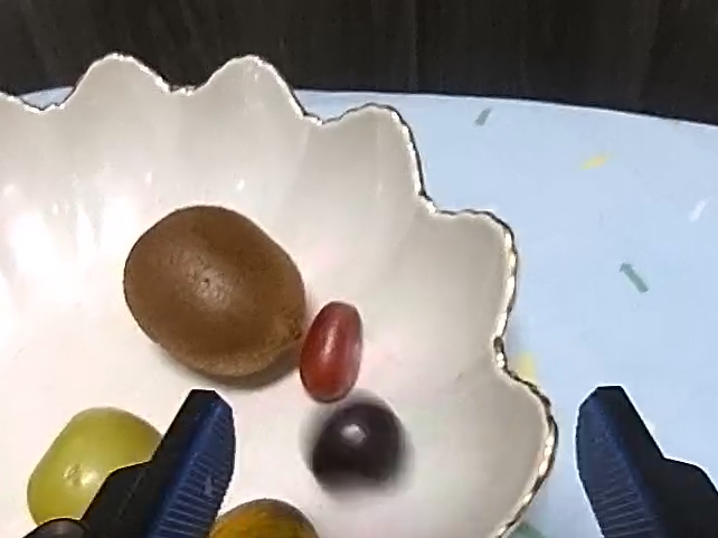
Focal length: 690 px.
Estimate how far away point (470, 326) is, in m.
0.20
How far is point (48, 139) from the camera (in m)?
0.26
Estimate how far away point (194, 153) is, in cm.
26.4
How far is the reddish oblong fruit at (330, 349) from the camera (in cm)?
23.0
